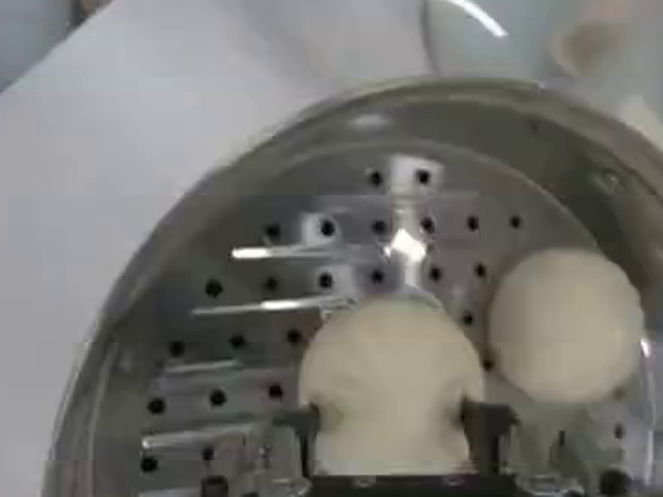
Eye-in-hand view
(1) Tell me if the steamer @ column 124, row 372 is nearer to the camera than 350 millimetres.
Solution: Yes.
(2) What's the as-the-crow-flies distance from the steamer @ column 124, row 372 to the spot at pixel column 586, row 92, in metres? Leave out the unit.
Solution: 0.434
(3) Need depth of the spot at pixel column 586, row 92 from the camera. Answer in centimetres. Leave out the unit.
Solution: 49.9
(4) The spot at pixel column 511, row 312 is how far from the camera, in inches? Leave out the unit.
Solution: 10.7
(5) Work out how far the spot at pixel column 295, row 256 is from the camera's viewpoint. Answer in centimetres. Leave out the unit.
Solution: 26.7
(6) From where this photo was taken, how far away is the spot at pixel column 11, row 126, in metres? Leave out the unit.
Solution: 0.379
